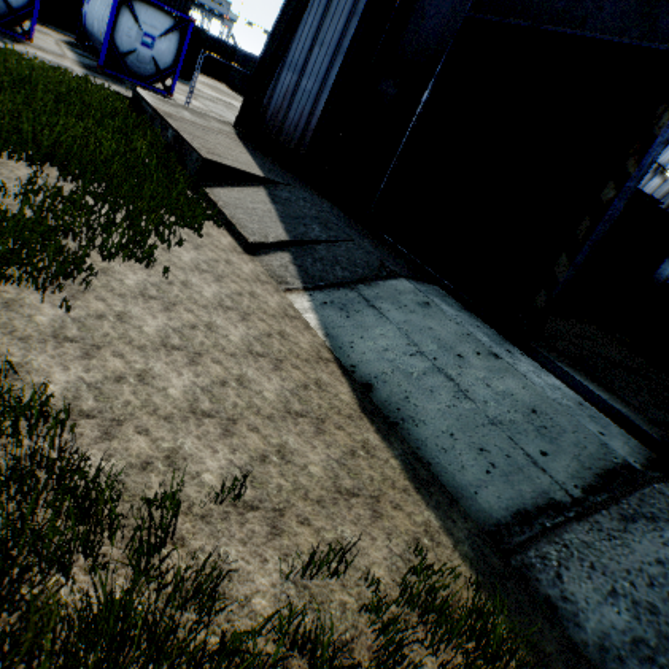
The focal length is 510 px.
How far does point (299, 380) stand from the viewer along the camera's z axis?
561cm

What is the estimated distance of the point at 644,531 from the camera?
5078 millimetres

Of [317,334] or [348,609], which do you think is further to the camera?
[317,334]

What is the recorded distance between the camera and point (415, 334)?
287 inches

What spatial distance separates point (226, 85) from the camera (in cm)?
4094

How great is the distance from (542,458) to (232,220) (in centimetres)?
634

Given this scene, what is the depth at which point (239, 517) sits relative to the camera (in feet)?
11.9

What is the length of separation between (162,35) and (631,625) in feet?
72.9

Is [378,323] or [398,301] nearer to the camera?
[378,323]

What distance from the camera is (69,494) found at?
9.22 feet

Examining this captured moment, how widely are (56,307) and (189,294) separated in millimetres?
1719

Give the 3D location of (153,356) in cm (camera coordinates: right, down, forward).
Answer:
(-174, 21, 479)

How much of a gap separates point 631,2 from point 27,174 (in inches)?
357

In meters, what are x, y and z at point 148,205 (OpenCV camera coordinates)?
(-2.91, -2.01, 7.72)

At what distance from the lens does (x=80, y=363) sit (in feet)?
13.9

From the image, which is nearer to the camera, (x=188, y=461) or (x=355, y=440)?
(x=188, y=461)

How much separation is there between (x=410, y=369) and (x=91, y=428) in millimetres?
4006

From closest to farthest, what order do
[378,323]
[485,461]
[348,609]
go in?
1. [348,609]
2. [485,461]
3. [378,323]

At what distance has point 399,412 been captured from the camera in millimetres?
5880

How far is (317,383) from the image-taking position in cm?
573

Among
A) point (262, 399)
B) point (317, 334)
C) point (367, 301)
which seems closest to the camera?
point (262, 399)

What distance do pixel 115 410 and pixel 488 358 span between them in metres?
4.96

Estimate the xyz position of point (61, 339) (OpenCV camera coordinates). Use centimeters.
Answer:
(-243, 4, 440)
